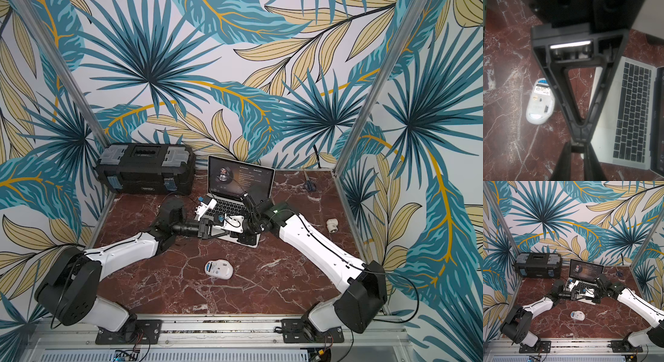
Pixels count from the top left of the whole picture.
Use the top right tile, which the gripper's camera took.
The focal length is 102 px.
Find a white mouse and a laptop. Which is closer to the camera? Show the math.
White mouse: at (539, 106), depth ≈ 24.9 cm
Laptop: at (633, 112), depth ≈ 31.7 cm
Comparison: 24.9 < 31.7
Answer: white mouse
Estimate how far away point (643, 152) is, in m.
0.304
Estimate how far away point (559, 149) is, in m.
0.274
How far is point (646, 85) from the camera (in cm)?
33.9
